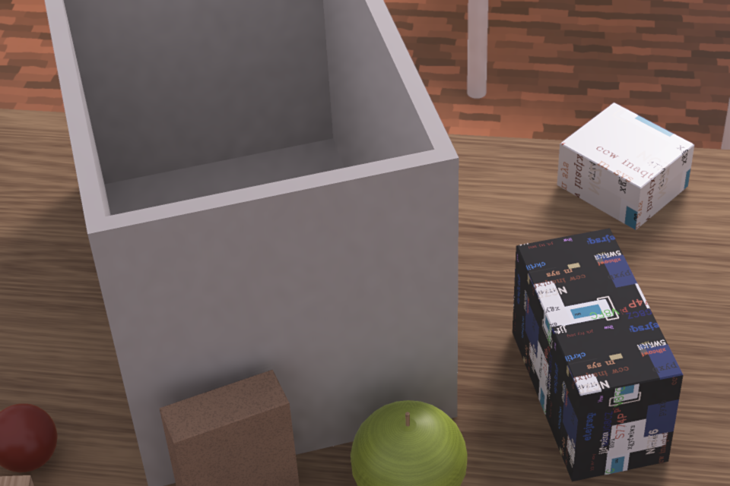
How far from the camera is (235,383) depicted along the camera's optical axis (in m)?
0.84

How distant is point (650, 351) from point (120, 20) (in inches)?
16.95

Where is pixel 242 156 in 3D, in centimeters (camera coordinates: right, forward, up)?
(-9.5, 112.4, 6.6)

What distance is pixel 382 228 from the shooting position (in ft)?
2.64

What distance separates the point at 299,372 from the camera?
0.87 metres

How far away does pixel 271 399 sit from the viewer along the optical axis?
831 mm

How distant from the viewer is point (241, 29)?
1.04 meters

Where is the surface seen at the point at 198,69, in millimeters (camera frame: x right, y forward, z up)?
(-120, 1059, 126)

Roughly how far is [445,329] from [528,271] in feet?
0.24

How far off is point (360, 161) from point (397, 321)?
0.663 feet

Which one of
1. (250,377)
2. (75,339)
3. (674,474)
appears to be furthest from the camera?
(75,339)

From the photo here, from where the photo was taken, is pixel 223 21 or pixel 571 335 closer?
pixel 571 335

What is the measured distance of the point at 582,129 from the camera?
107.1 centimetres

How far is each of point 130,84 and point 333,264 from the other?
0.31m

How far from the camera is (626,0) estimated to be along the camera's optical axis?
232.0 centimetres

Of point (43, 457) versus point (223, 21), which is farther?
point (223, 21)

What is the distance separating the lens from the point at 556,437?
915 mm
